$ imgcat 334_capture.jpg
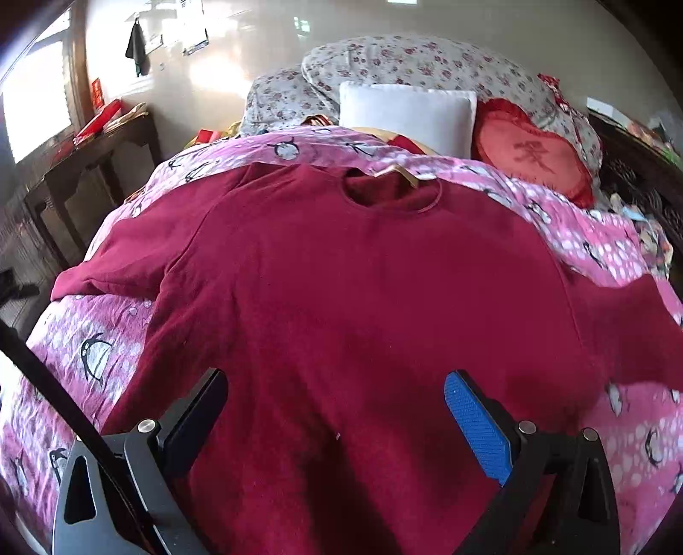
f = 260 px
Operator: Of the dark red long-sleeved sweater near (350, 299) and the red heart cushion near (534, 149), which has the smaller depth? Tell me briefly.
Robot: The dark red long-sleeved sweater is in front.
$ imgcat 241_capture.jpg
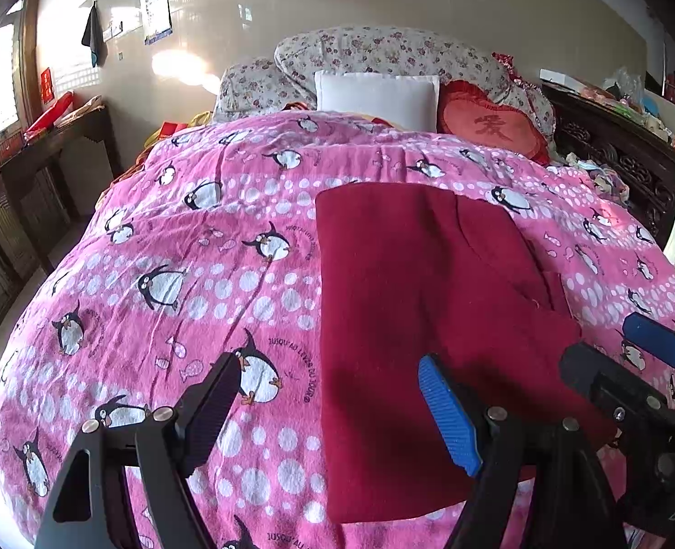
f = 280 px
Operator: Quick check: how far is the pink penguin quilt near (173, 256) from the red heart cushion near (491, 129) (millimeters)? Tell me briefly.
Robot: I get 908 millimeters.
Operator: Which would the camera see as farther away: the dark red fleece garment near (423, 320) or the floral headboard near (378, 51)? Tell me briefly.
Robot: Farther: the floral headboard
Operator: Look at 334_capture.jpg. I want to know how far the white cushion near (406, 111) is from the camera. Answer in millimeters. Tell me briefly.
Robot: That's 549 millimeters.
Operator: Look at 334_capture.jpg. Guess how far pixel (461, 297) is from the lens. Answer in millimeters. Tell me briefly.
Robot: 162 millimeters, roughly.
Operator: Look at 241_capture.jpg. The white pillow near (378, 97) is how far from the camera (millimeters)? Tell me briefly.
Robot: The camera is 711 millimeters from the white pillow near (378, 97).
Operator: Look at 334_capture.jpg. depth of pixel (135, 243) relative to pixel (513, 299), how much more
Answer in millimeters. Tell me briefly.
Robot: I'd say 84 millimeters.
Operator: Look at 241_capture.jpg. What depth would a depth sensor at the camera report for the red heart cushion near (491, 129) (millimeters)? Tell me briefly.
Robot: Close to 700 millimeters.
